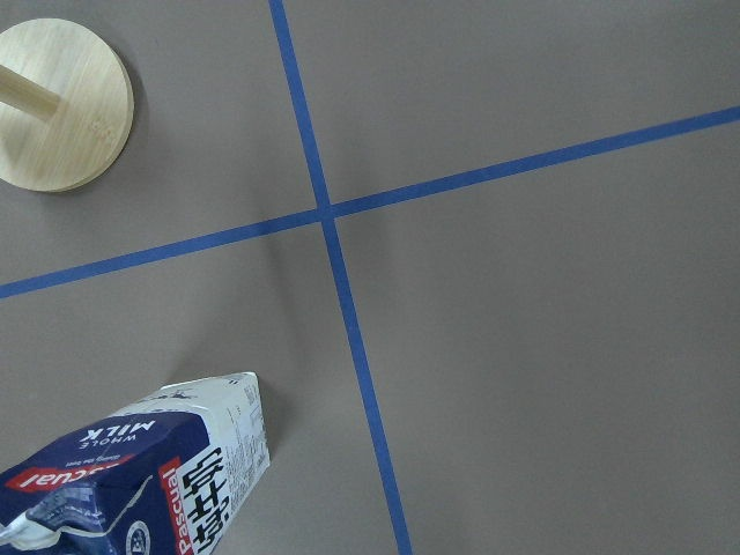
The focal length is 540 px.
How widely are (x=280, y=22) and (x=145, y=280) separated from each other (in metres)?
0.218

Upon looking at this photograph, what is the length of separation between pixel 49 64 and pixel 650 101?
44.0 cm

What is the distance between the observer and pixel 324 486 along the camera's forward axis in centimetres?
40.2

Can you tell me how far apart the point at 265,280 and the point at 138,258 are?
0.099m

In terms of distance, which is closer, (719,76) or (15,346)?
(719,76)

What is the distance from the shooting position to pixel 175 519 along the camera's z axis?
253mm

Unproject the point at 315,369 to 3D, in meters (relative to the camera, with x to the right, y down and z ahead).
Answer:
(-0.041, 0.066, 0.401)

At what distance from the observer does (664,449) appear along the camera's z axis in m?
0.389

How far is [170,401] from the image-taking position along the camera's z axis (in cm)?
31.6

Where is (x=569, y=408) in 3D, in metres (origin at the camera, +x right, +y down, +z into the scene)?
(0.145, 0.093, 0.392)

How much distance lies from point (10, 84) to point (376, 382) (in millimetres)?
317

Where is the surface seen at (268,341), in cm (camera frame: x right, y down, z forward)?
(-7.6, 4.6, 40.3)

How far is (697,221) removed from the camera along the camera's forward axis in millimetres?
385

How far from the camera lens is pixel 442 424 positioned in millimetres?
397

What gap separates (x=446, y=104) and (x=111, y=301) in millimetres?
291

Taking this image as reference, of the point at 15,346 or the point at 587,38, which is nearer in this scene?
the point at 587,38

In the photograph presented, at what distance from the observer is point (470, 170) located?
1.290 ft

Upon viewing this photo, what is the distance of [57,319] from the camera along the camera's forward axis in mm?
411

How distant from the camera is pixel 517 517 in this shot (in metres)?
0.395

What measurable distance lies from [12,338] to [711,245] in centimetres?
52.7
